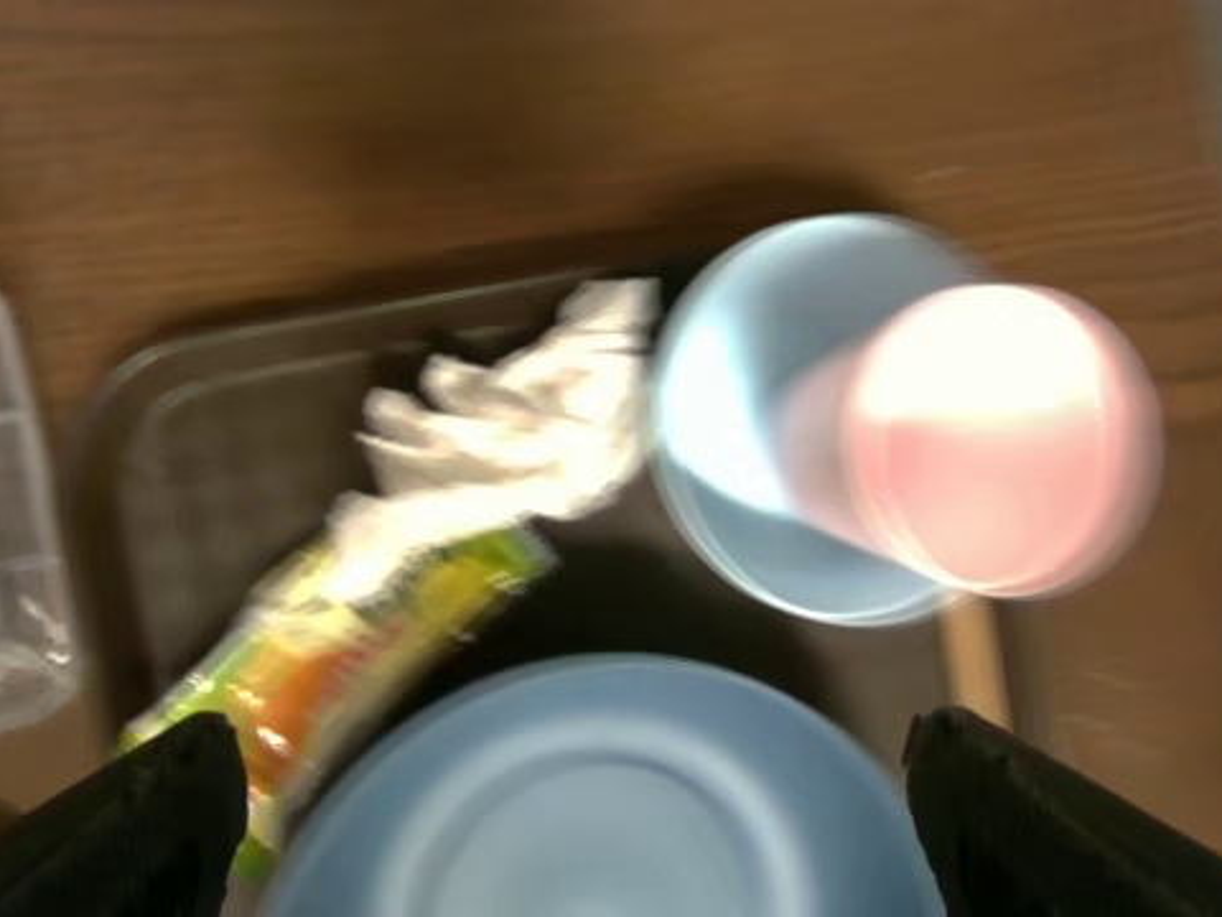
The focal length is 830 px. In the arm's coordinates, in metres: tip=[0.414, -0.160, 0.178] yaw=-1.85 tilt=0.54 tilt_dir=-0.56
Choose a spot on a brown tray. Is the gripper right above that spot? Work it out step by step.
Brown tray: pixel (217, 462)
Spot straight below the gripper: (480, 601)
Error right in the picture: about -0.084 m
Error up in the picture: about 0.043 m
Picture right, in the arm's axes = (cos(yaw), sin(yaw)) = (cos(-1.85), sin(-1.85)) = (-0.276, -0.961)
Picture up, in the arm's axes = (-sin(yaw), cos(yaw)) = (0.961, -0.276)
Move = error right * picture right + error up * picture up = -0.084 * (-0.276, -0.961) + 0.043 * (0.961, -0.276) = (0.065, 0.069) m
New position = tip + move = (0.414, -0.160) + (0.065, 0.069) = (0.479, -0.091) m
Distance to move = sqrt(0.065^2 + 0.069^2) = 0.095 m
Lined up (within 0.02 m)? 0.095 >= 0.02, so no
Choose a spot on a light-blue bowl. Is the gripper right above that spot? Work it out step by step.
Light-blue bowl: pixel (805, 289)
Spot straight below the gripper: (480, 601)
Error right in the picture: about 0.101 m
Error up in the picture: about 0.100 m
Picture right, in the arm's axes = (cos(yaw), sin(yaw)) = (cos(-1.85), sin(-1.85)) = (-0.276, -0.961)
Picture up, in the arm's axes = (-sin(yaw), cos(yaw)) = (0.961, -0.276)
Move = error right * picture right + error up * picture up = 0.101 * (-0.276, -0.961) + 0.100 * (0.961, -0.276) = (0.068, -0.125) m
New position = tip + move = (0.414, -0.160) + (0.068, -0.125) = (0.482, -0.285) m
Distance to move = sqrt(0.068^2 + (-0.125)^2) = 0.142 m
Lined up (within 0.02 m)? 0.142 >= 0.02, so no
